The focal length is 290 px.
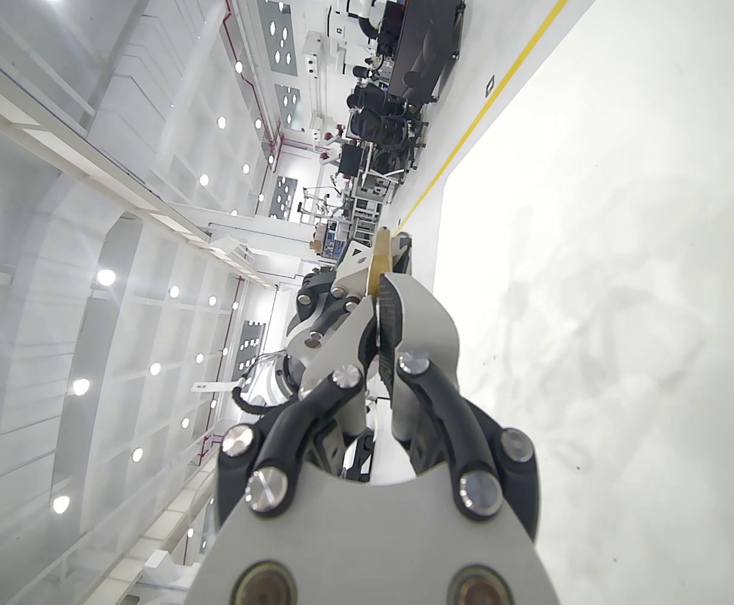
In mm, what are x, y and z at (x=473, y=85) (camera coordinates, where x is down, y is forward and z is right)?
(-1865, 2340, 918)

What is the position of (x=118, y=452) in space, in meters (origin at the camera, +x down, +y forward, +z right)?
(1.961, 3.480, -3.233)

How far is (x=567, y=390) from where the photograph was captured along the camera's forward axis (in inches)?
9.05

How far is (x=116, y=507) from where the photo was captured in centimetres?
345.7

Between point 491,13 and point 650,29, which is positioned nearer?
point 650,29

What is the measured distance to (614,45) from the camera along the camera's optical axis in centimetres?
21.2

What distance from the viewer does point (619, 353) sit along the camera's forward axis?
0.625 ft

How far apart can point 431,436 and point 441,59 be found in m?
4.02

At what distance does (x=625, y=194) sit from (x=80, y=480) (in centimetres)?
482.4

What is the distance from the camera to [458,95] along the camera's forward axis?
8.859 ft

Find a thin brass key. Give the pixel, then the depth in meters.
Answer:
(381, 257), 0.145 meters

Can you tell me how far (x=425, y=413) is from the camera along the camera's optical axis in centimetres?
7.8

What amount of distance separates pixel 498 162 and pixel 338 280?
35.5 cm

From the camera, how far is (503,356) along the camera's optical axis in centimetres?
32.3

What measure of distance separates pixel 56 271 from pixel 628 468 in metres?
3.80

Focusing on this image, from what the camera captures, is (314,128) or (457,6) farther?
(314,128)

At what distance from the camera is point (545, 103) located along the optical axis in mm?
304

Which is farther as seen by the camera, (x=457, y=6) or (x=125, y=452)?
(x=125, y=452)
